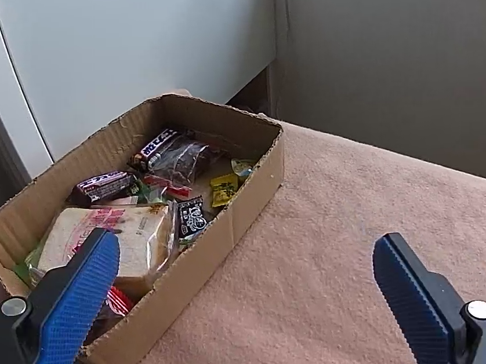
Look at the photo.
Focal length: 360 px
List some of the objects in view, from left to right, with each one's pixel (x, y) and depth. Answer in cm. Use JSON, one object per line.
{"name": "black snack packet", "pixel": [92, 190], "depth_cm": 30.4}
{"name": "red snack packet", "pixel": [116, 302], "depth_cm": 19.4}
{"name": "packaged bread", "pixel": [145, 233], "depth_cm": 25.0}
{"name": "red snack packet", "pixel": [177, 191], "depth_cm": 32.3}
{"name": "clear plastic bag", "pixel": [186, 157], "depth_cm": 34.0}
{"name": "black snack packet", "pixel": [192, 221], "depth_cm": 30.1}
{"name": "yellow snack packet", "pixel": [224, 187], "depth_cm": 33.0}

